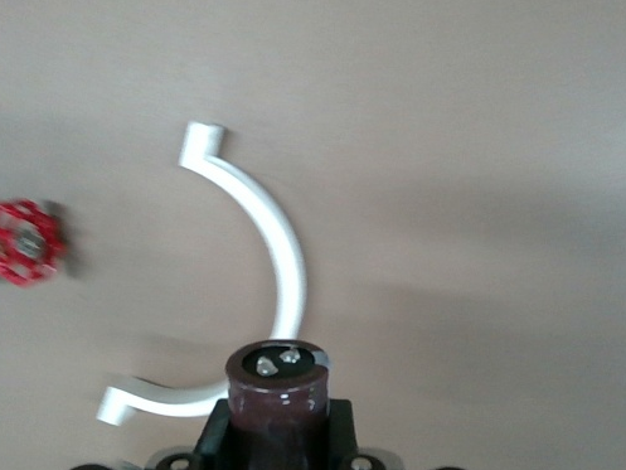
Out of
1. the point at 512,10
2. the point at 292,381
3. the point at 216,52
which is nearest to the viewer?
the point at 292,381

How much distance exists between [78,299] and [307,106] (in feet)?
0.630

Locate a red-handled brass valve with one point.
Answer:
(6, 246)

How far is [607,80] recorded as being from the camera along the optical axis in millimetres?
260

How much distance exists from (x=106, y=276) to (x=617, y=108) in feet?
1.028

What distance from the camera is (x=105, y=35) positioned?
28.6 centimetres

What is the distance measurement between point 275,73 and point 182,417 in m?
0.228

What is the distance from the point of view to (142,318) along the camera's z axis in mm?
313

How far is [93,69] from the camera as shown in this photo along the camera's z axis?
290 mm

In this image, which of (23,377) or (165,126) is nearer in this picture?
(165,126)

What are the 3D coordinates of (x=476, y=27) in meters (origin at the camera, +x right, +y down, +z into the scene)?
(0.087, -0.110, 0.263)

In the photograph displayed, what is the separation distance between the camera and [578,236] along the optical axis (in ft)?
0.901

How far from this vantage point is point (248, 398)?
0.131 meters

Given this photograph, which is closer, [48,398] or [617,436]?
[617,436]

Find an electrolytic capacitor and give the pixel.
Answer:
[278,425]

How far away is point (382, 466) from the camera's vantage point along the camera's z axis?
0.115m

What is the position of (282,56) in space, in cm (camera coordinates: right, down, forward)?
(-1.7, -9.9, 27.7)

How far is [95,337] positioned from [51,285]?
4.4cm

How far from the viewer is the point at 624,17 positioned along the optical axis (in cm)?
25.5

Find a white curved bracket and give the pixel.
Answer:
(289, 274)
